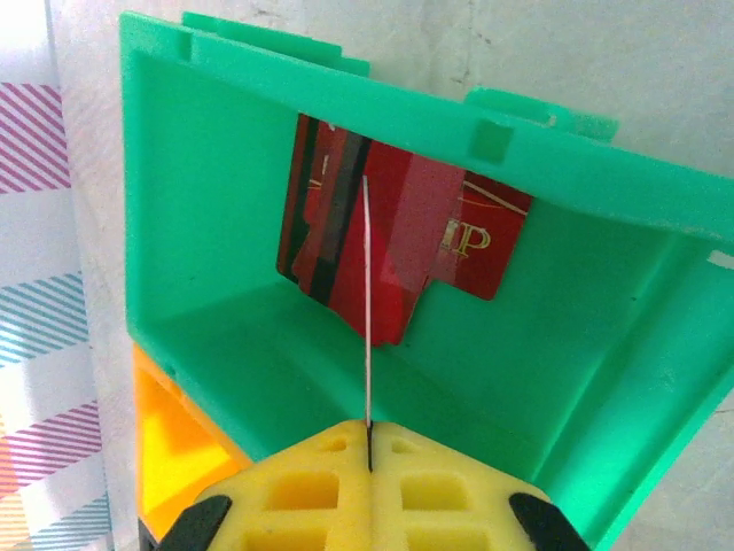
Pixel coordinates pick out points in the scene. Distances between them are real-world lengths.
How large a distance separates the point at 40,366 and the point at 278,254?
15.63 inches

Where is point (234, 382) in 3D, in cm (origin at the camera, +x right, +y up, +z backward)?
(-4.5, -3.8, -16.1)

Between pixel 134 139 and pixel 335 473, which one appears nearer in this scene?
pixel 335 473

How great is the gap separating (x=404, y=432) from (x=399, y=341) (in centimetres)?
10.1

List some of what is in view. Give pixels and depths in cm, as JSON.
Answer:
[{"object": "green bin", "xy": [195, 207], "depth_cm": 16.7}, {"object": "card", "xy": [392, 301], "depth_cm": 18.1}]

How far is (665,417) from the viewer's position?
0.337 feet

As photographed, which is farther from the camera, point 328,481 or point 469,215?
point 469,215

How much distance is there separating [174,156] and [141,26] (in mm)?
40

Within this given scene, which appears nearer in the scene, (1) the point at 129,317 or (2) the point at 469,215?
(2) the point at 469,215

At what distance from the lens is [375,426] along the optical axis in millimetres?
86

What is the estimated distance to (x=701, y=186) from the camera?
0.228ft

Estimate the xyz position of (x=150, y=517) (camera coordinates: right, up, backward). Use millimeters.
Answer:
(-109, -124, -231)

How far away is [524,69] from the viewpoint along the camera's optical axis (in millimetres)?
140

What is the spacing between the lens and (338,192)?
180 millimetres

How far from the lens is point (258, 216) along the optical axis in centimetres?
19.1

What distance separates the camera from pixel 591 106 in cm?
13.1

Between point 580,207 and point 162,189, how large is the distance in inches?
5.28

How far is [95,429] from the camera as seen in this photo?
1.782 feet
